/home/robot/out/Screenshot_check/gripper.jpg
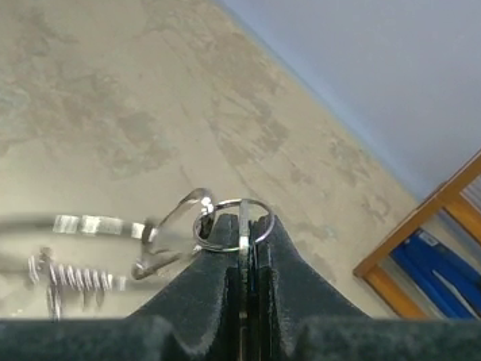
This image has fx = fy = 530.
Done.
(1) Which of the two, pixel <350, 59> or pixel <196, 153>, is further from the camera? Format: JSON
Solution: {"value": "pixel <350, 59>"}
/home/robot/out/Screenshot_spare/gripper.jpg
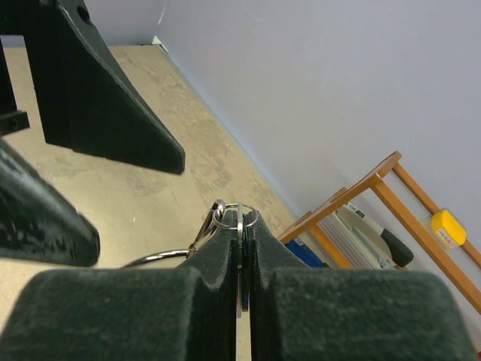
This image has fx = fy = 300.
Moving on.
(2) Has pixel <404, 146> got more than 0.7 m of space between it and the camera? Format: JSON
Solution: {"value": false}
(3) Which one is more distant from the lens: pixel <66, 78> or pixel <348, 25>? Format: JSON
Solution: {"value": "pixel <348, 25>"}
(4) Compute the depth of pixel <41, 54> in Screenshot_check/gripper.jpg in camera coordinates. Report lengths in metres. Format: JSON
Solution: {"value_m": 0.586}
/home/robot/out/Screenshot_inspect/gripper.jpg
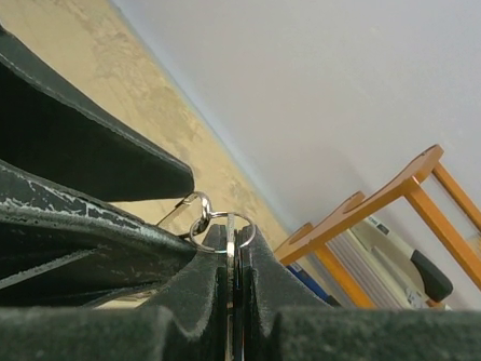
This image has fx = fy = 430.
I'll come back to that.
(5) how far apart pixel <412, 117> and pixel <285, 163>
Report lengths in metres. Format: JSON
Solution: {"value_m": 0.218}
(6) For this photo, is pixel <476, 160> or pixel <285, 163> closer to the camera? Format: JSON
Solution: {"value": "pixel <476, 160>"}
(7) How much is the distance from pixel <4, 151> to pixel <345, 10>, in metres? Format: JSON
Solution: {"value_m": 0.545}
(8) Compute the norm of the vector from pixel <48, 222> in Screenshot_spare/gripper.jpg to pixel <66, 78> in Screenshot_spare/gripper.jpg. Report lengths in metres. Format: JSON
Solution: {"value_m": 0.085}
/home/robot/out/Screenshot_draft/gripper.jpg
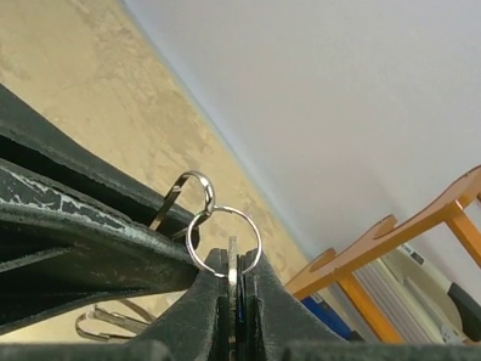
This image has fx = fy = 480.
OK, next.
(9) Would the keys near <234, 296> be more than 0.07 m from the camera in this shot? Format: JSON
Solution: {"value": true}
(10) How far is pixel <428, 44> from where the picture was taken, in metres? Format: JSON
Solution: {"value_m": 0.567}
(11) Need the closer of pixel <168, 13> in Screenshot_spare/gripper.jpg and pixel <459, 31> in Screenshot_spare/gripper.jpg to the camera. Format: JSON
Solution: {"value": "pixel <459, 31> in Screenshot_spare/gripper.jpg"}
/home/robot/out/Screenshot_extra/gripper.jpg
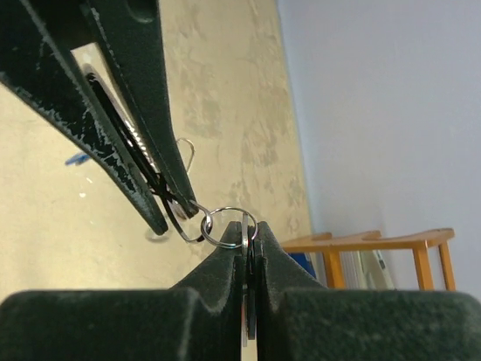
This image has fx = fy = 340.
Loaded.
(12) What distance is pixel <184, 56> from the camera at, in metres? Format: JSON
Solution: {"value_m": 0.607}
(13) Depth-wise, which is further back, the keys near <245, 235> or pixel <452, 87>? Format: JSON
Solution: {"value": "pixel <452, 87>"}
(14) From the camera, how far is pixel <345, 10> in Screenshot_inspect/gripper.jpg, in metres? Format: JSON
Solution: {"value_m": 0.582}
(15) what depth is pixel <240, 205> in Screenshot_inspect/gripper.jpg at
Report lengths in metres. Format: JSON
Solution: {"value_m": 0.691}
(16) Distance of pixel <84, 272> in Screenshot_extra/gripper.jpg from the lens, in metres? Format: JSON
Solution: {"value_m": 0.438}
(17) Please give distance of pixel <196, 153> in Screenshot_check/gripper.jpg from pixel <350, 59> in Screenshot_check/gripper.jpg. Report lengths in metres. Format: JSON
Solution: {"value_m": 0.248}
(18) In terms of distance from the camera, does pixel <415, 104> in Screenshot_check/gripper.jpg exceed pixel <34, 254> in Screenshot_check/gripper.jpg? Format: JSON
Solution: {"value": true}
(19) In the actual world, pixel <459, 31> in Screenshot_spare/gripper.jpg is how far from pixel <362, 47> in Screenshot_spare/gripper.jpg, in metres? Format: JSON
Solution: {"value_m": 0.143}
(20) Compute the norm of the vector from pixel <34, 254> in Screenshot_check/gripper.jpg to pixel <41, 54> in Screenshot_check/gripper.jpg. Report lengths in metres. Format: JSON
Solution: {"value_m": 0.244}
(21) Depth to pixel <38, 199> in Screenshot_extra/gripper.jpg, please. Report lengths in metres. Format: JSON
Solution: {"value_m": 0.419}
